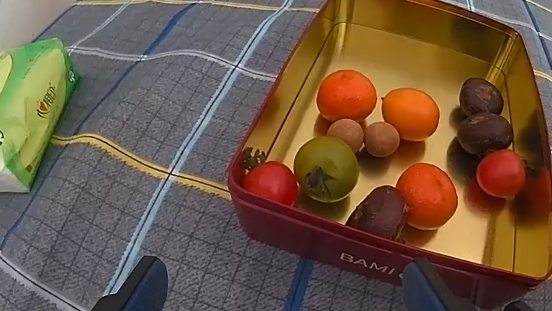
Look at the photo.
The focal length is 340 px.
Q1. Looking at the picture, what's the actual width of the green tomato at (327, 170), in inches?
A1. 1.4

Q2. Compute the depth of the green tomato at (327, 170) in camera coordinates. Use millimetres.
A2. 183

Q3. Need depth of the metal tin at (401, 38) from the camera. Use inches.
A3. 11.8

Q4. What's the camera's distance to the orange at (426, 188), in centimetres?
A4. 17.5

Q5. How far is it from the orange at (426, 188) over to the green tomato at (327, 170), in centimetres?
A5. 5.6

